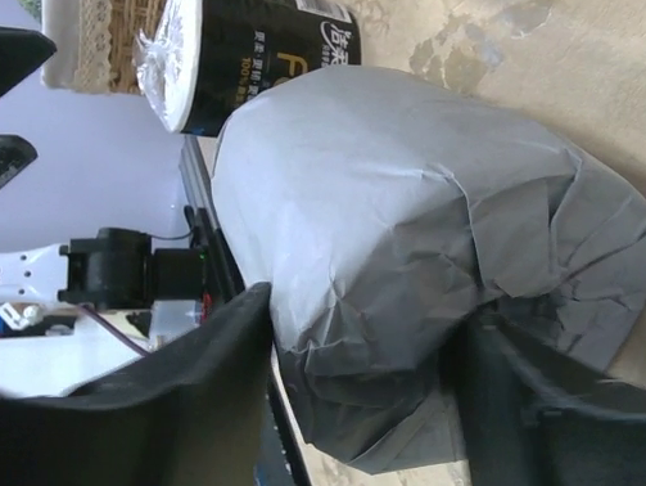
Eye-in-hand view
### What distance is the surface at (640, 97) from the camera at (millimetres)? Reply in plain English.
Approximately 148 mm.

### Find the distance between the surface at (305, 282) and the camera. Give it in millimetres. Reply in plain English.
About 109 mm from the camera.

### Find the distance between the surface at (504, 266) and the surface at (560, 91). Give it in millimetres. Reply in plain English.
Estimated: 99 mm.

### Please tell me the depth of the surface at (618, 351) as seen from the camera. Give it in millimetres. Reply in plain English.
Maybe 153 mm.

### Say the depth of the surface at (560, 91). Give it in millimetres. Reply in plain English.
Somewhere near 175 mm.

